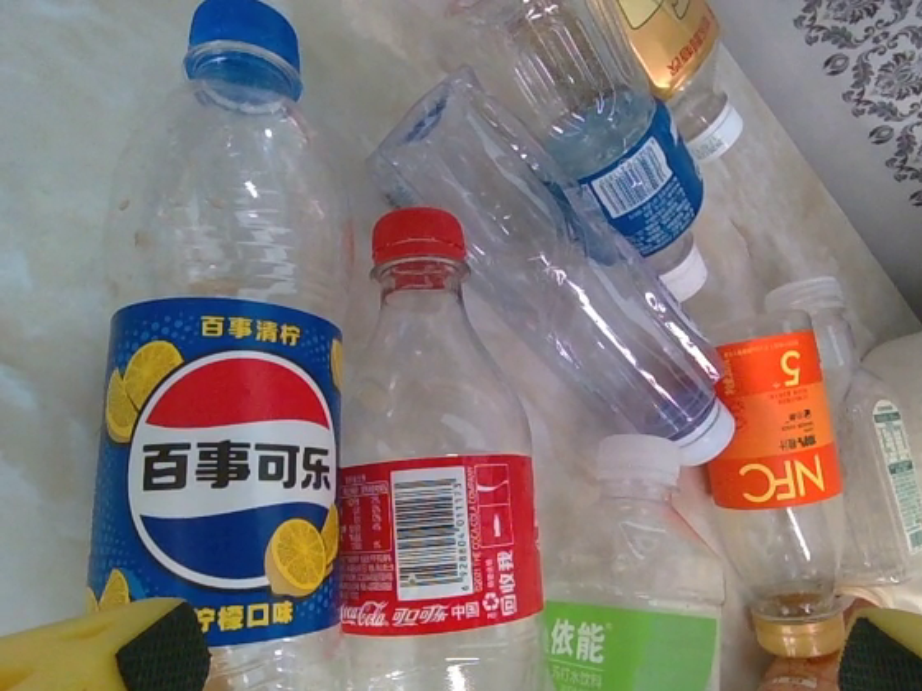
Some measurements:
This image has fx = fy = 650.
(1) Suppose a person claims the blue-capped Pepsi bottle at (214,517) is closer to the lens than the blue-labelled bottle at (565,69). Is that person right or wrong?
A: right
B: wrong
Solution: A: right
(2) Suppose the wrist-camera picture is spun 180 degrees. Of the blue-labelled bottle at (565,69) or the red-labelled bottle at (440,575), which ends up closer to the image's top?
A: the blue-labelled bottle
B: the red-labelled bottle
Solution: B: the red-labelled bottle
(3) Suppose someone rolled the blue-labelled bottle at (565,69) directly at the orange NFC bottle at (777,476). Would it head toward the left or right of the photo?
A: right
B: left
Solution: A: right
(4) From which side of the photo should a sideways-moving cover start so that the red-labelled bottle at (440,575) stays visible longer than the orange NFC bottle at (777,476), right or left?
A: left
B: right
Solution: B: right
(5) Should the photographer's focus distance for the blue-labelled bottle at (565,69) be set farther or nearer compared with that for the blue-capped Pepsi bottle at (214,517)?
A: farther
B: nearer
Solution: A: farther
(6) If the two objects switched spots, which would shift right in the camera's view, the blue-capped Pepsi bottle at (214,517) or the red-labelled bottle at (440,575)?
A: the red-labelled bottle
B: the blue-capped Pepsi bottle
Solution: B: the blue-capped Pepsi bottle
